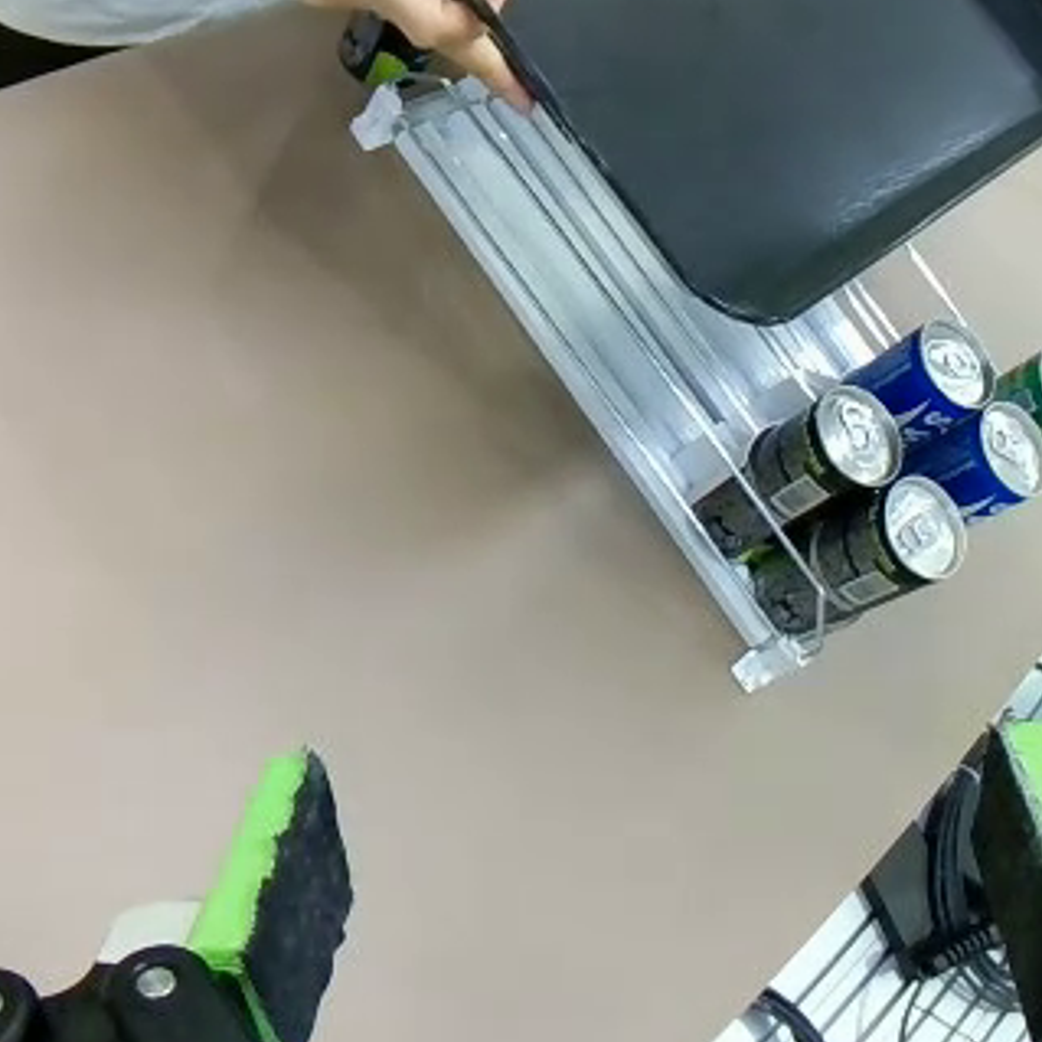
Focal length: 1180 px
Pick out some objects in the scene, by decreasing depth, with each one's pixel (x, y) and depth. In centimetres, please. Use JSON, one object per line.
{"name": "metal wire rack", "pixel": [677, 387], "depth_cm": 66.8}
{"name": "blue can", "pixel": [939, 377], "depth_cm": 56.8}
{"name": "black can", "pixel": [847, 442], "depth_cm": 54.3}
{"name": "black can", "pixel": [906, 537], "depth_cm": 54.0}

